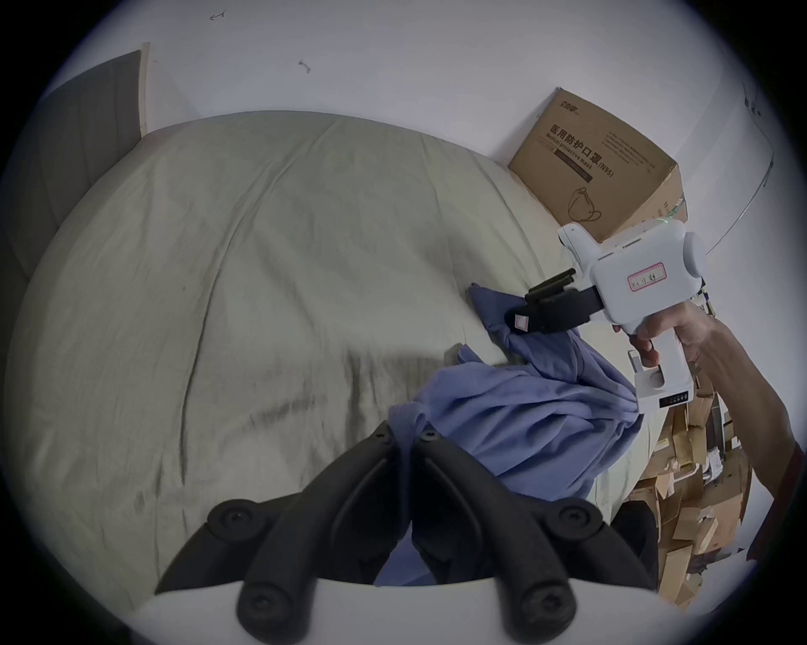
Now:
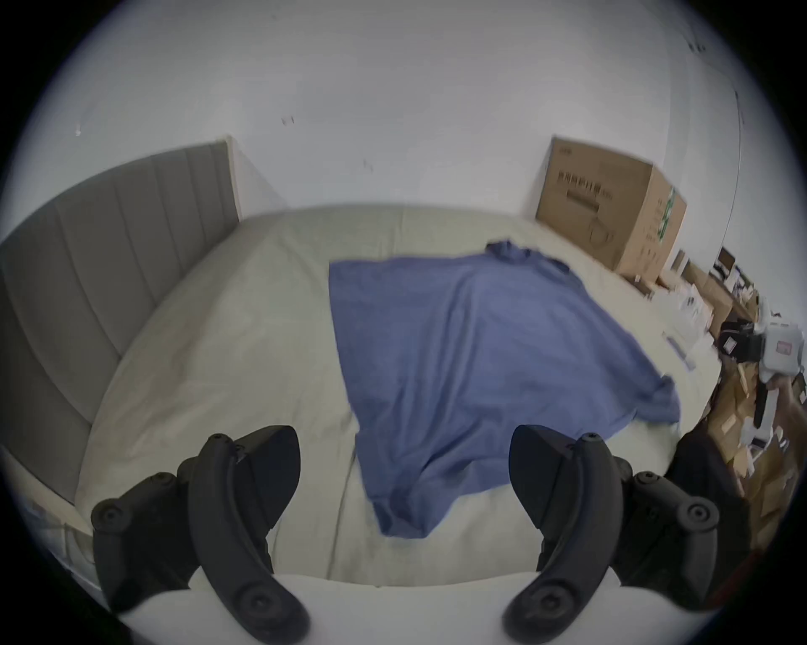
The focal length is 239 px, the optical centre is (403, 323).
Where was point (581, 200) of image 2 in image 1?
[570, 163]
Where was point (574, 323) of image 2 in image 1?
hidden
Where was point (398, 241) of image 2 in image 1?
[297, 159]
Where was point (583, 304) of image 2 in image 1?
hidden
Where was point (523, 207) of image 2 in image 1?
[497, 150]
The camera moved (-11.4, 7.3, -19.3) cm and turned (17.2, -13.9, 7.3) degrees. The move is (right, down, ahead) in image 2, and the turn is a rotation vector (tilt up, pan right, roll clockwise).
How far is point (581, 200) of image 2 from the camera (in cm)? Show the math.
In image 1: (570, 163)
Lens distortion: too large to triangulate
Estimated depth ≈ 82.1 cm
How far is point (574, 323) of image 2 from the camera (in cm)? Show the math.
In image 1: hidden, so can't triangulate
Estimated depth ≈ 43.3 cm
